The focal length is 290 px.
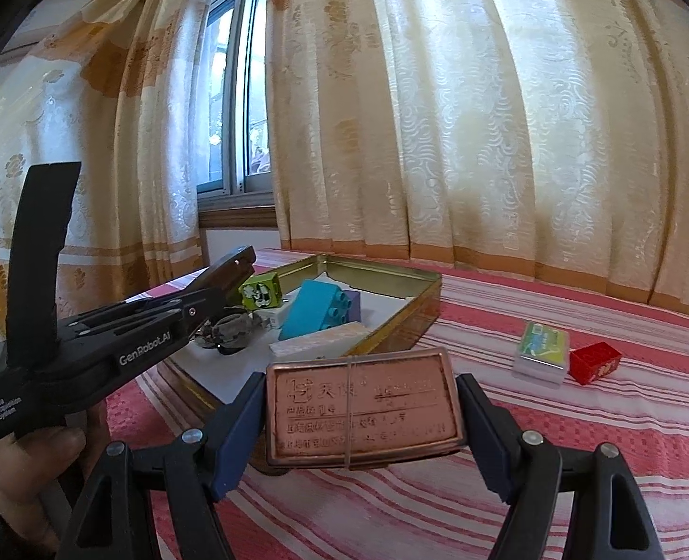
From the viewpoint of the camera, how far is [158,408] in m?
0.194

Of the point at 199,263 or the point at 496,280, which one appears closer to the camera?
the point at 496,280

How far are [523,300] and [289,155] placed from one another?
571mm

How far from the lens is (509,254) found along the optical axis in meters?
0.466

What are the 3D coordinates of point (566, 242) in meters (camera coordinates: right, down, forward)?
(0.387, -0.073, 0.404)

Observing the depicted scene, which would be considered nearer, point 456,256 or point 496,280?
point 496,280

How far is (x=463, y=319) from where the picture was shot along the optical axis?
33.8 centimetres

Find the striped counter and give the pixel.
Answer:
[612,417]

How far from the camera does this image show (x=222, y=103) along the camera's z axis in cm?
85.9

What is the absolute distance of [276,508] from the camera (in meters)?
0.123

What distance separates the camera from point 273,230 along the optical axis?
81.2 cm

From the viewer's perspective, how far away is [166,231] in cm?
86.5

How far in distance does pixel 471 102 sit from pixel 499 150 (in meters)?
0.109

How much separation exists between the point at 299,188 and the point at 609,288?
27.00 inches

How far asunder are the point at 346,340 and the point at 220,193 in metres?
0.966

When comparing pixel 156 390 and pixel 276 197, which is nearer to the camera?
pixel 156 390

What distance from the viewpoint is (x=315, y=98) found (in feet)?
1.772

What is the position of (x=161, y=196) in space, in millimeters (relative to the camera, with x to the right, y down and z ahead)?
(-629, -294, 834)

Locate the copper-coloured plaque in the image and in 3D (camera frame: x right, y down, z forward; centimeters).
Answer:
(363, 412), at (0.7, 4.7, 9.6)
